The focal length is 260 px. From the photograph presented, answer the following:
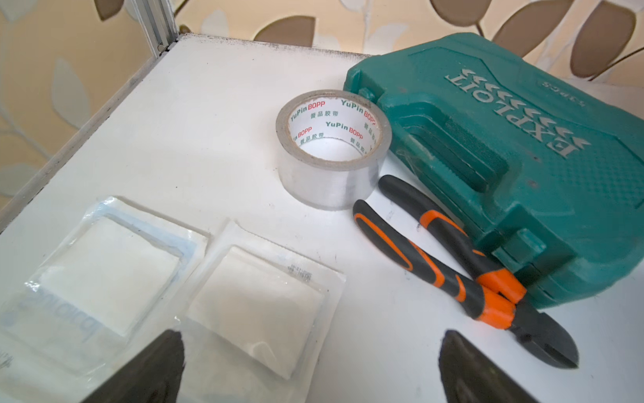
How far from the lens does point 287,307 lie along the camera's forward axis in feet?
0.561

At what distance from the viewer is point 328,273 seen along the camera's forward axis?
7.33 inches

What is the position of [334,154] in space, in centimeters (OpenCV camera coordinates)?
(1.2, -4.4, 26.2)

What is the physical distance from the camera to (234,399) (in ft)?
0.473

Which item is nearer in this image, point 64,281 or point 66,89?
point 64,281

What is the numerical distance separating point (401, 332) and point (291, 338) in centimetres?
7.1

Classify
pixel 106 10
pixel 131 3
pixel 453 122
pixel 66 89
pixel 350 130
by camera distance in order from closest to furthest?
1. pixel 453 122
2. pixel 350 130
3. pixel 66 89
4. pixel 106 10
5. pixel 131 3

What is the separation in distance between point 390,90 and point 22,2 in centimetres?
34.8

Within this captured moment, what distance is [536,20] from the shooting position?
1.212ft

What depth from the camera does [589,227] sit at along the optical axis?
0.534ft

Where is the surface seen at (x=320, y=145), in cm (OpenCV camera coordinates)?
(-0.2, -5.4, 26.6)

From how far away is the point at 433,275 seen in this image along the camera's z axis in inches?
7.03

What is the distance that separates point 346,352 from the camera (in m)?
0.163

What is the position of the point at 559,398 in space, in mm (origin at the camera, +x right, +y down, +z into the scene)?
(138, 107, 160)

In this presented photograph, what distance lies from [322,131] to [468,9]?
11.43 inches

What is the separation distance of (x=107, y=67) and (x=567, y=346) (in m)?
0.518

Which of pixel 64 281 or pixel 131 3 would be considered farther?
pixel 131 3

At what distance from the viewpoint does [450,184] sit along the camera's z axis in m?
0.198

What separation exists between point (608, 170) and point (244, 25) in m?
0.461

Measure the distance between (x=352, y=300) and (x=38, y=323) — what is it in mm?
195

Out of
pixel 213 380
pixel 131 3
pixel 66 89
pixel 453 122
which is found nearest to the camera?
pixel 213 380

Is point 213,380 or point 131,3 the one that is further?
point 131,3

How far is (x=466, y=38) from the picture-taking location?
30.0 centimetres
